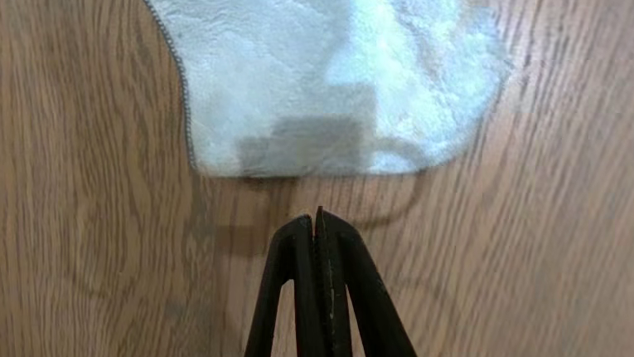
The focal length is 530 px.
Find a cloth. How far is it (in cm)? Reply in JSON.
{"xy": [338, 46], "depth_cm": 26.8}
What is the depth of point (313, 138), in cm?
28.7
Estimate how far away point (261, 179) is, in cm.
32.5
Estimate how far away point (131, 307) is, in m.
0.37
